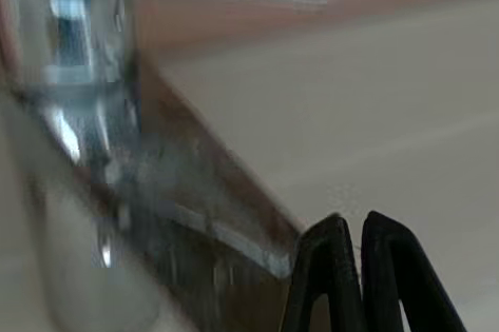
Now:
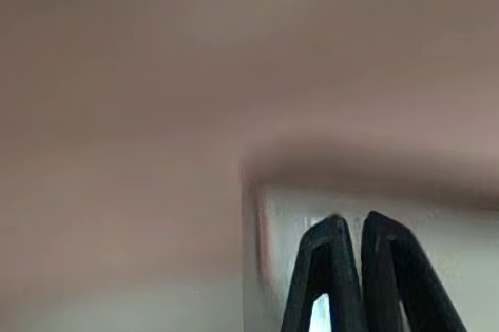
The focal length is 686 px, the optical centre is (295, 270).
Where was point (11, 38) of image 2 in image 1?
out of view
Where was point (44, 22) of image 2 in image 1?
out of view
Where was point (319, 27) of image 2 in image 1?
out of view
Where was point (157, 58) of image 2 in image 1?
out of view
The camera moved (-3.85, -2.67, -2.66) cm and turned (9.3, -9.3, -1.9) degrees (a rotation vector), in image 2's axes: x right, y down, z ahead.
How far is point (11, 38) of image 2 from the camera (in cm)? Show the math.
Match in image 1: out of view, so can't triangulate
Depth ≈ 22.8 cm
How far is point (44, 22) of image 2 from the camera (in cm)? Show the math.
Match in image 1: out of view, so can't triangulate
Depth ≈ 23.0 cm
